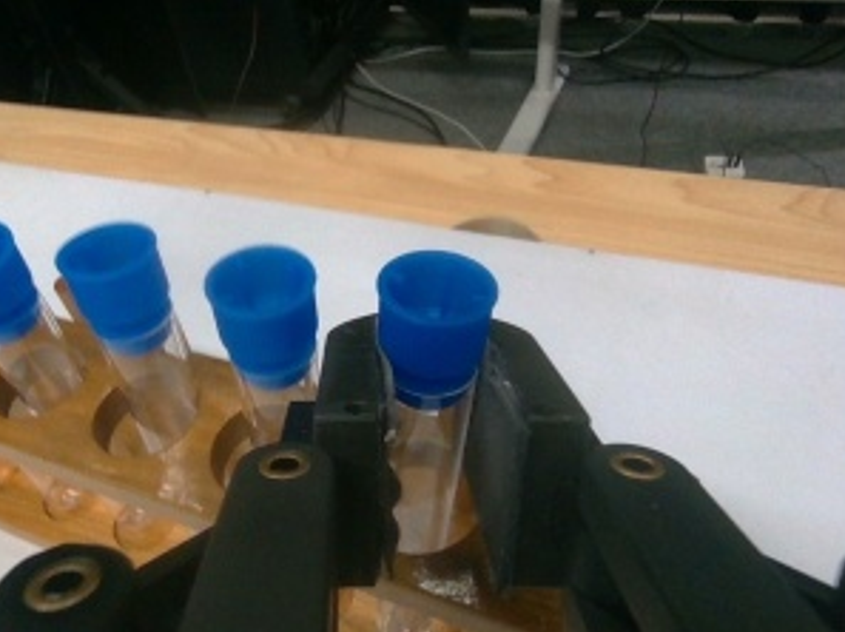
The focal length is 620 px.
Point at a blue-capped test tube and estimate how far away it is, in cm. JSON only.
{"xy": [109, 266], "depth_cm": 10.6}
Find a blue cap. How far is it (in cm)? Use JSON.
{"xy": [260, 280], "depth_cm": 9.3}
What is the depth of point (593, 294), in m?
0.253
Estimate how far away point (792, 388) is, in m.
0.211
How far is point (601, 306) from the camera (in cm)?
24.7
